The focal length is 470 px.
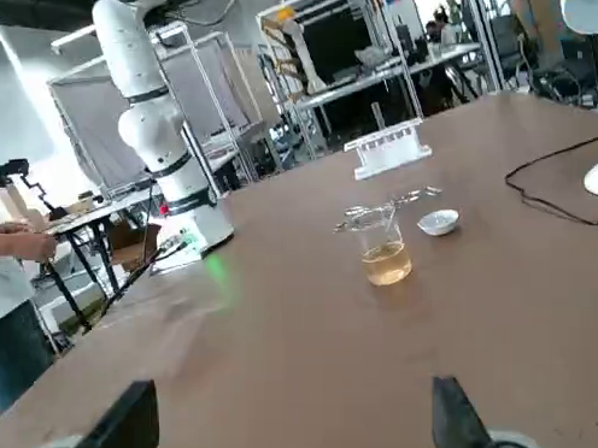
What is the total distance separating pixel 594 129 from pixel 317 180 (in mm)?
803

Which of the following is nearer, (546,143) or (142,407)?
(142,407)

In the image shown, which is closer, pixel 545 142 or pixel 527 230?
pixel 527 230

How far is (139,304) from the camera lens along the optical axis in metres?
1.05

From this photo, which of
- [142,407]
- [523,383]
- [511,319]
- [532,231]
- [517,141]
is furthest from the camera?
[517,141]

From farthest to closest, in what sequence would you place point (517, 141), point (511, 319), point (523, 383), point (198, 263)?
point (198, 263) > point (517, 141) > point (511, 319) > point (523, 383)

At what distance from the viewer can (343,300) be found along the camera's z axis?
2.285 ft

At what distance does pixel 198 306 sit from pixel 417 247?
43.0 cm

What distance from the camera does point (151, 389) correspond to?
158mm

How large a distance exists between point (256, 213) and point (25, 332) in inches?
29.65

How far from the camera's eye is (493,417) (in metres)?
0.40

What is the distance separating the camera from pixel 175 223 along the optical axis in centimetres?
120.6

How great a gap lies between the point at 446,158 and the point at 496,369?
0.79 metres

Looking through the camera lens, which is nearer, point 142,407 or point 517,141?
point 142,407

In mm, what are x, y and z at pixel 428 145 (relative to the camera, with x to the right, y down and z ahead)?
(380, -231, 1342)

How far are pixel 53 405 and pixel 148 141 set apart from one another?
594 mm

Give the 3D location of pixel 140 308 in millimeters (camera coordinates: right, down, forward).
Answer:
(-339, 183, 1024)

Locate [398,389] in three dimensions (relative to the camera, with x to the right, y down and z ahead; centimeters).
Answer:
(10.3, 17.0, 47.6)

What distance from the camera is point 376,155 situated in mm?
1281

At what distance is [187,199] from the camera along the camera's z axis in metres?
1.19

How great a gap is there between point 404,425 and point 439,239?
38.7 cm

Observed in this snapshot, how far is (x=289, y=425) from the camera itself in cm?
49.3

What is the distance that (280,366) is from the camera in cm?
60.1
